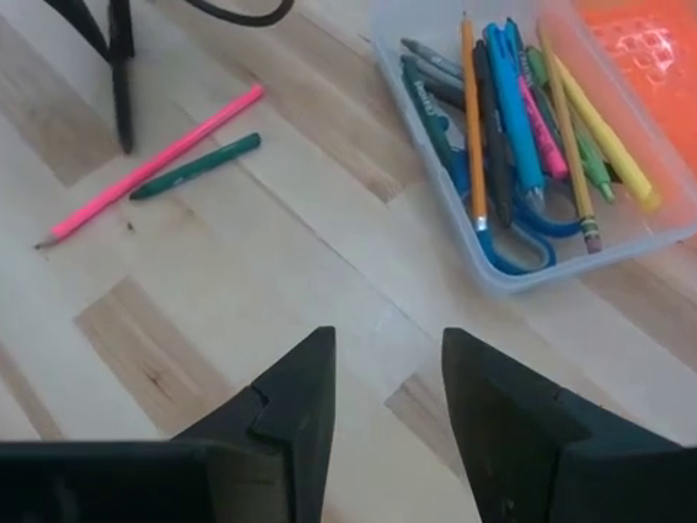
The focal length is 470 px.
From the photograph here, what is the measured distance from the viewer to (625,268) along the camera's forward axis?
280 millimetres

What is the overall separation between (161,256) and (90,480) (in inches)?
10.08

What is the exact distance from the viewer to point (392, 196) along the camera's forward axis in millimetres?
294

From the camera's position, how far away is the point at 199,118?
31.5 cm

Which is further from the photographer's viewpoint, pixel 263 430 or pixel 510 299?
pixel 510 299

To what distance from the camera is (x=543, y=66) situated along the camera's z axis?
0.321 m

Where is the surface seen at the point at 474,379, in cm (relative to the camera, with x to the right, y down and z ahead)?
(2.3, 2.1, 8.5)

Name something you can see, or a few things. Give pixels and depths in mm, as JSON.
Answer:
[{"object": "yellow crayon", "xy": [598, 122], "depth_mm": 294}, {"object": "wood-yellow pencil", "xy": [474, 116], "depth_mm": 298}, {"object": "pink pencil", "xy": [157, 161], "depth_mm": 297}, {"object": "green marker", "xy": [196, 167], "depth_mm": 296}]

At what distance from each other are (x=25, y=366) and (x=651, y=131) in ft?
1.219

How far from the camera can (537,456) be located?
64 millimetres

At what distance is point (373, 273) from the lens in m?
0.273

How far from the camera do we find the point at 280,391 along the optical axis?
0.072 meters

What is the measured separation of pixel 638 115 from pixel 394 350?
20.1cm

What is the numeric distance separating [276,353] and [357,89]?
19.2cm

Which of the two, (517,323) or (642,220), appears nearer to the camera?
(517,323)

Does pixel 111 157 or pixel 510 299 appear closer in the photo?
pixel 510 299

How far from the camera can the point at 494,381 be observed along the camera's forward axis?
0.077m

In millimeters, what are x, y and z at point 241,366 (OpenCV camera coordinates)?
(-57, 56, 249)
